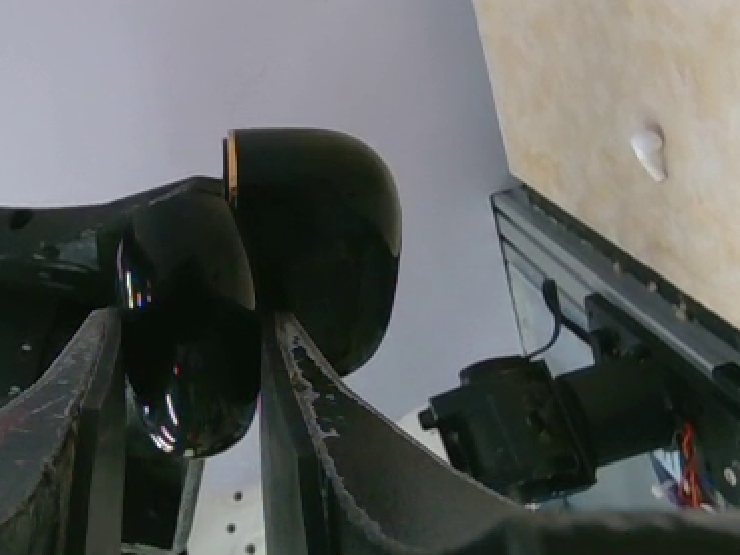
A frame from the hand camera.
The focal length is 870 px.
depth check: the case at (186,338) vs pixel (73,109), which is farther
Format: JSON
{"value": "pixel (73,109)"}
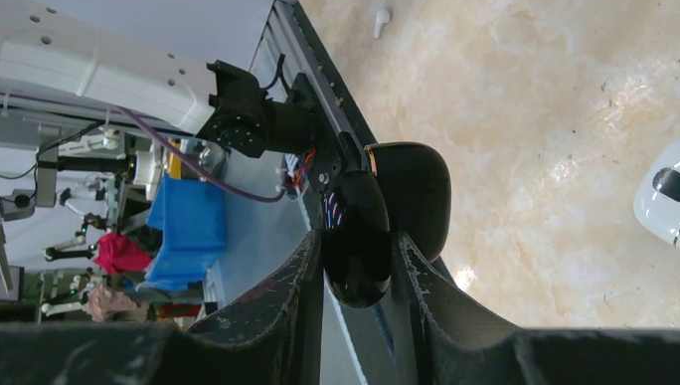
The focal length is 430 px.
depth check: the glossy black case at (413,188) vs pixel (618,94), which is farther
Format: JSON
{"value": "pixel (618,94)"}
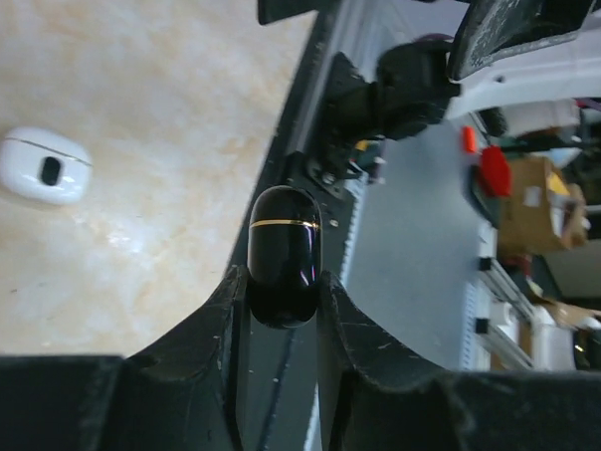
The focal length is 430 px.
depth check: pixel (269,177) vs the closed white case at (43,166), which is farther
Format: JSON
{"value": "pixel (269,177)"}
